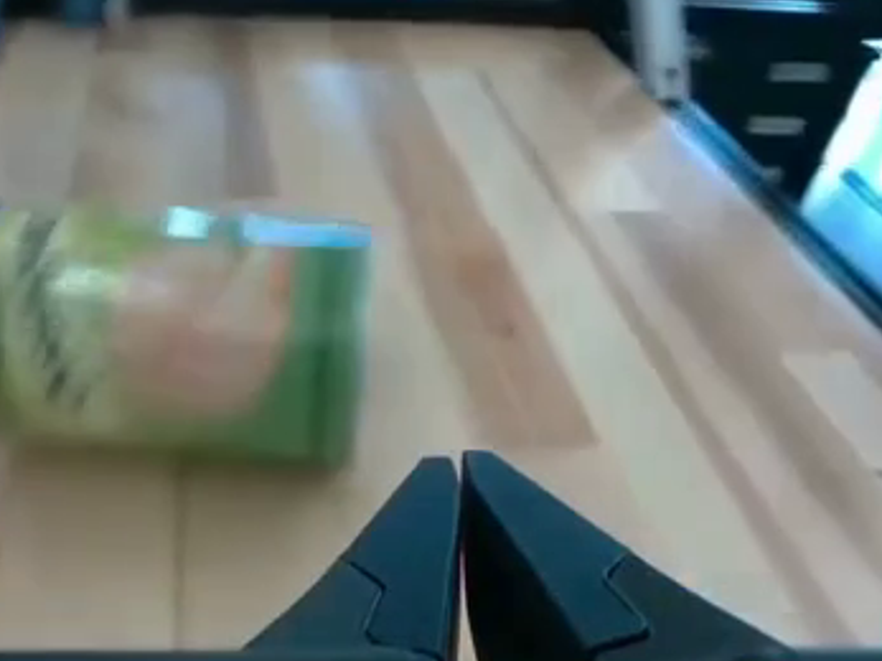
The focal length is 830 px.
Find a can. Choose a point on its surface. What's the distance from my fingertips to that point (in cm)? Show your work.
Where the fingertips would meet: at (455, 491), depth ≈ 11.0 cm
Can: at (179, 336), depth ≈ 20.8 cm
Ahead = object depth − fingertip depth = 20.8 − 11.0 = 9.8 cm
Right of the fingertips ≈ -6.1 cm
Down from the fingertips ≈ -2.2 cm
Total distance = √(ahead² + right² + down²) = √(9.8² + (-6.1)² + (-2.2)²) = 11.8 cm
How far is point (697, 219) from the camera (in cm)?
38.0
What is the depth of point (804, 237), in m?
0.373
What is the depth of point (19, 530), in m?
0.218
